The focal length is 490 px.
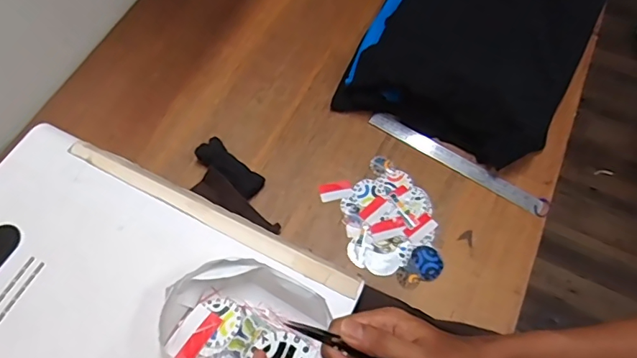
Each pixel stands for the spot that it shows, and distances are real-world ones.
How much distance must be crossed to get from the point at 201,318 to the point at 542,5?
0.964m

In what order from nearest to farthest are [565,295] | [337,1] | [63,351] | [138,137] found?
[63,351] → [138,137] → [337,1] → [565,295]

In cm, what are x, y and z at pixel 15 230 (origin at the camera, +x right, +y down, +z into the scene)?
(-37.9, 6.4, 61.1)

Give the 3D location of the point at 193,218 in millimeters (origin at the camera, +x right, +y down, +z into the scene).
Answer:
(-159, 51, 623)

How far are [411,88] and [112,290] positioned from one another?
0.563 meters

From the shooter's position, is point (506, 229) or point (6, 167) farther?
point (506, 229)

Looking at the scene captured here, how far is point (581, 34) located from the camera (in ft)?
3.502

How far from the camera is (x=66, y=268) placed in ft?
1.940

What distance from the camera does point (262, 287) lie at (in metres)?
0.571

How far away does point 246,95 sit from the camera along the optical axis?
0.914 m

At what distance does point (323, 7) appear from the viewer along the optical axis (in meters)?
1.000

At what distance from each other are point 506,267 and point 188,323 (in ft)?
1.646

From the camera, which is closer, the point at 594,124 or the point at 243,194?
the point at 243,194

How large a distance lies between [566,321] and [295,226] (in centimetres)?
111.8

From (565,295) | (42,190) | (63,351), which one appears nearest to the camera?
(63,351)

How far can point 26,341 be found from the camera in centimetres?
55.7

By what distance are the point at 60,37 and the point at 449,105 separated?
736 millimetres

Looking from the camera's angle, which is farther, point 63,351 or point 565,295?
point 565,295

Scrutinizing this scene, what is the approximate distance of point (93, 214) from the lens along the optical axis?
0.620 metres

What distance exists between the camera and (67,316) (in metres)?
0.569

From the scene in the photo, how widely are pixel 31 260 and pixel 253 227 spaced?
270 mm

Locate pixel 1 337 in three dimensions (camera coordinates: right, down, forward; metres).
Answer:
(-0.363, 0.181, 0.558)

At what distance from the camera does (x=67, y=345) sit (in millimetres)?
554
